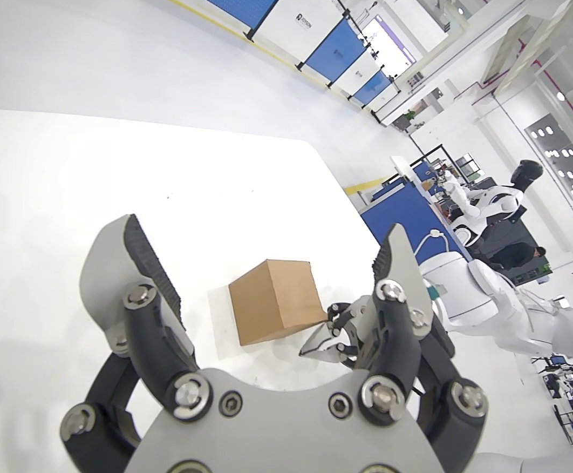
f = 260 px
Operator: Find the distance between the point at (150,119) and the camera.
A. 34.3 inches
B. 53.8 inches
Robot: B.
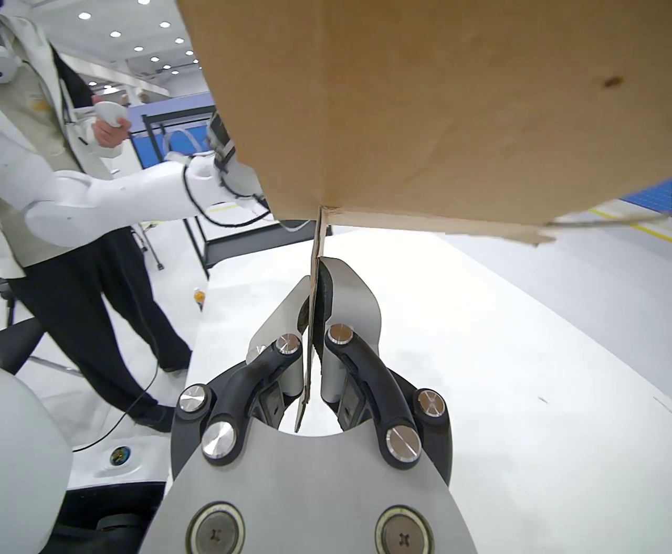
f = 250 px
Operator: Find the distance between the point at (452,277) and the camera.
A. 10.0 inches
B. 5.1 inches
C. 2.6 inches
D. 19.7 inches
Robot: D.
